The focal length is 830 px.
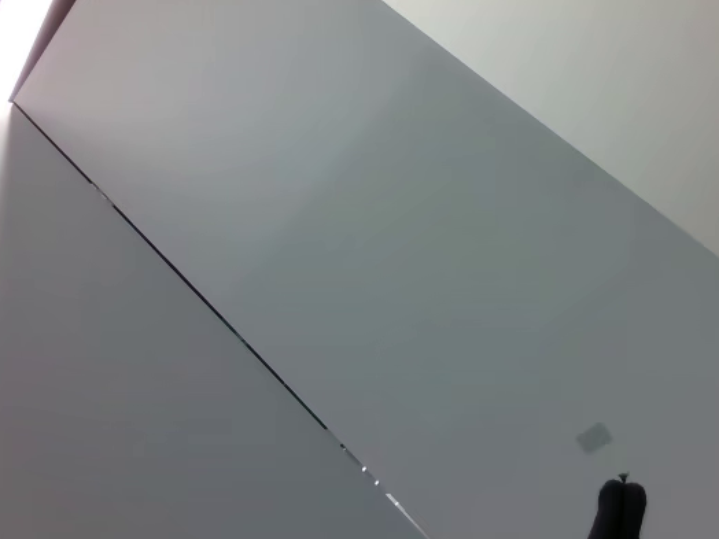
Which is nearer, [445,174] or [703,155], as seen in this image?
[445,174]

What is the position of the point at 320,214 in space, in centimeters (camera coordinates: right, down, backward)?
(-4.1, -5.8, -87.6)

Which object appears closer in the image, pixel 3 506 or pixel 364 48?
pixel 3 506

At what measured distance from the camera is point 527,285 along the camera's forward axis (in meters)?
0.777

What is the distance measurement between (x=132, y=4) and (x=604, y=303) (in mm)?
646

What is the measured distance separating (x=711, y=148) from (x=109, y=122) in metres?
0.806

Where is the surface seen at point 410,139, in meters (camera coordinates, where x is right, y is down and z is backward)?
(0.051, -0.130, -0.830)

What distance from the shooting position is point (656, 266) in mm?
729

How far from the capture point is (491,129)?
0.794 meters

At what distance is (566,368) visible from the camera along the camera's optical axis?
0.762m

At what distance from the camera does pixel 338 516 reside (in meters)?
0.777

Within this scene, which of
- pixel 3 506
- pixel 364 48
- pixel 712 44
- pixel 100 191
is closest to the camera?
pixel 3 506

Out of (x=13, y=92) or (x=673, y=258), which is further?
(x=13, y=92)

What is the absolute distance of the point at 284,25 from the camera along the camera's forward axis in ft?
2.941

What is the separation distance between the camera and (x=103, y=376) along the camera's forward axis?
760mm

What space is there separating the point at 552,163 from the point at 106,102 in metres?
0.551

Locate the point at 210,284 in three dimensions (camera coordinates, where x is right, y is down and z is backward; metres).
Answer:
(-0.167, 0.017, -0.938)

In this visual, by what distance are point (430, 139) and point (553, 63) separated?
1.642 feet

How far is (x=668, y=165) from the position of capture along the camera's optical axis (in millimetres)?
1197

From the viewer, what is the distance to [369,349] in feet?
2.790

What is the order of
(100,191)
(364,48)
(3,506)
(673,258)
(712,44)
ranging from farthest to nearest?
(712,44), (100,191), (364,48), (673,258), (3,506)

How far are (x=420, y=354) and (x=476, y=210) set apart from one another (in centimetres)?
15.2

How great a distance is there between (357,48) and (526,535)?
0.504 meters
